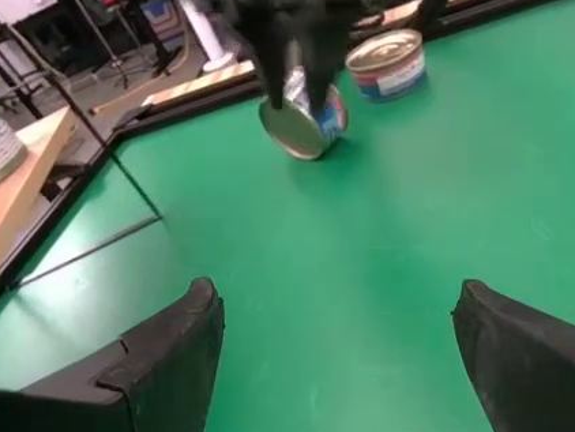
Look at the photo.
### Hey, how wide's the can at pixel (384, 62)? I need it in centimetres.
7.8 cm

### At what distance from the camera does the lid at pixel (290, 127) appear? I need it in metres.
0.433 m

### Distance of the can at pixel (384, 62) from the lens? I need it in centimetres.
47.1 cm

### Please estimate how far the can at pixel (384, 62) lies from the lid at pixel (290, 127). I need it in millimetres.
133 mm

